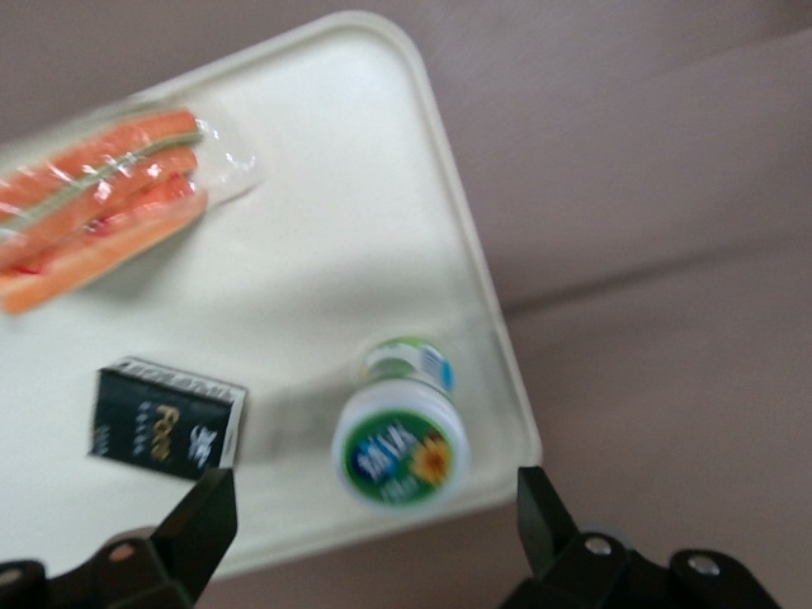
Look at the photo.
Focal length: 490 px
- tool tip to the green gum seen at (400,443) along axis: 4 centimeters
